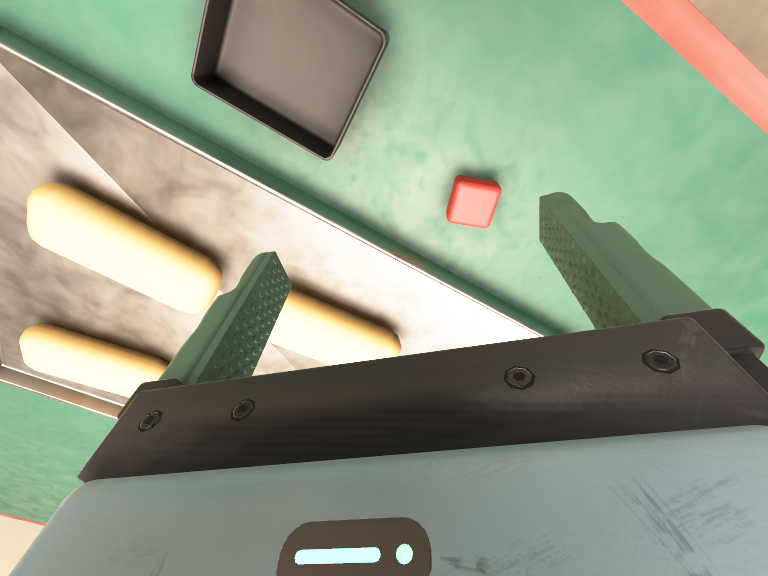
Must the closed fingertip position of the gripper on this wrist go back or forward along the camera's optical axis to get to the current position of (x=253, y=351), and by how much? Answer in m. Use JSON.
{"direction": "back", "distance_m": 0.026}

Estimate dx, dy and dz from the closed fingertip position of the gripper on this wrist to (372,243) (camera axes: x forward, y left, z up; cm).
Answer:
(26.2, 2.2, 3.4)

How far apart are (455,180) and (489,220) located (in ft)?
0.192

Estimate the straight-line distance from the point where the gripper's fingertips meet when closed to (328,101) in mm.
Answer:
274

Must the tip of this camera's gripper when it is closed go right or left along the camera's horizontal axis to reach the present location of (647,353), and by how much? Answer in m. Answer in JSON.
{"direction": "right", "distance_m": 0.033}

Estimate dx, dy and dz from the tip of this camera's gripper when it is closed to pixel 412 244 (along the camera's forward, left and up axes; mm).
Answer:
(298, -28, 37)

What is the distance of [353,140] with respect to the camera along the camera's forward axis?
0.379m

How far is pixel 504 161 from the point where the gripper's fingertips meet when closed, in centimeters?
28.7

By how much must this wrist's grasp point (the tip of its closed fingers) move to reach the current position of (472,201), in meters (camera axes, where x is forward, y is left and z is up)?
(0.230, -0.088, 0.075)

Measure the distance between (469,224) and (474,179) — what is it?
0.160 ft

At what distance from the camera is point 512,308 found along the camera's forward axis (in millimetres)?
484

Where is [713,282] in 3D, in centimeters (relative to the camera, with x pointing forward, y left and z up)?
(45.3, -42.4, 0.7)

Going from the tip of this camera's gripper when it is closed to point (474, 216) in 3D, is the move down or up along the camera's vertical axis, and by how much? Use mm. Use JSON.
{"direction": "up", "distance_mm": 61}

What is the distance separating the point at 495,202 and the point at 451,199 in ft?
0.155

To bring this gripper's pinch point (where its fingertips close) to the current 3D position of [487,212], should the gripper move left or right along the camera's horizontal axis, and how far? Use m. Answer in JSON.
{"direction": "right", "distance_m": 0.106}

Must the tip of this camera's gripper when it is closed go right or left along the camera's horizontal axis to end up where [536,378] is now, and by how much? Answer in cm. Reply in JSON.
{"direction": "right", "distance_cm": 1.6}

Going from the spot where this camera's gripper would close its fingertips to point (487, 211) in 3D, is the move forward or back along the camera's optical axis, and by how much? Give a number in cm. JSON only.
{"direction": "forward", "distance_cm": 23.6}

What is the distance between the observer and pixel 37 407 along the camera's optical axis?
0.738 meters

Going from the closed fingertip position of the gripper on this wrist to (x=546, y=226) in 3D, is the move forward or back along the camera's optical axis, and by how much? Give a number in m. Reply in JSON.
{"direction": "back", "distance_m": 0.019}

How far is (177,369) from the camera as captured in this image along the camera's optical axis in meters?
0.103
